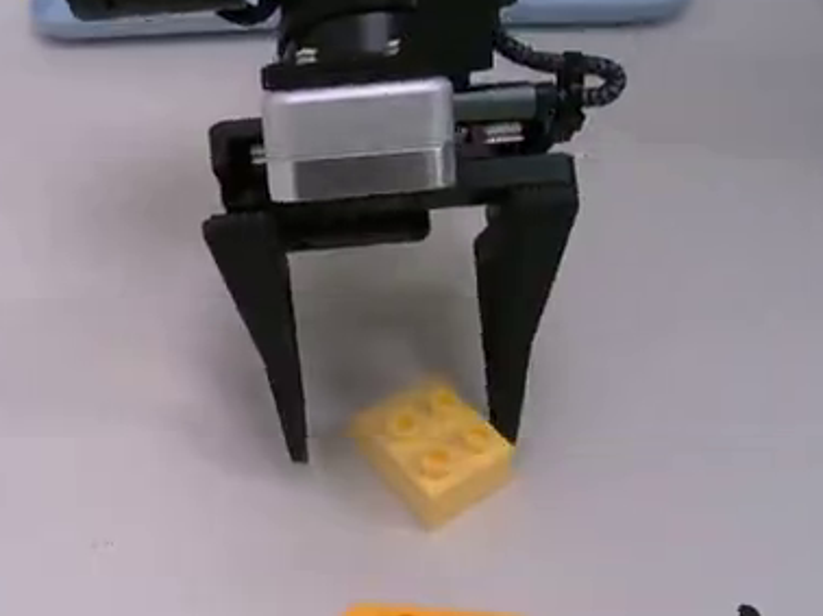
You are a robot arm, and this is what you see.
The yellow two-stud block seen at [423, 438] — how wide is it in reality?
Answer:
around 0.043 meters
